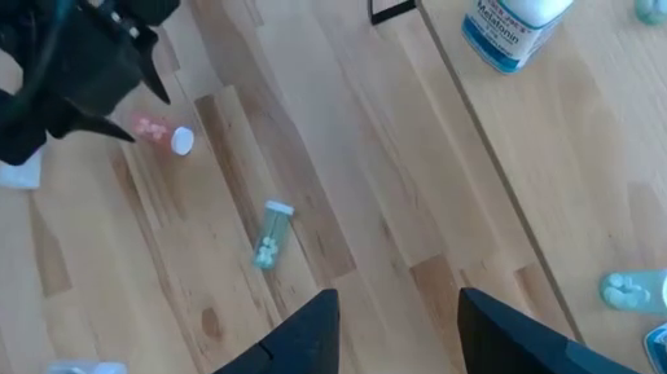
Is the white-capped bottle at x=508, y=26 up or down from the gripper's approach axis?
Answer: Up
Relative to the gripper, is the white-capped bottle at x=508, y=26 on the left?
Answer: No
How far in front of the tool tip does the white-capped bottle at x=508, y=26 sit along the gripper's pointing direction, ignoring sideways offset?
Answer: 16.6 centimeters
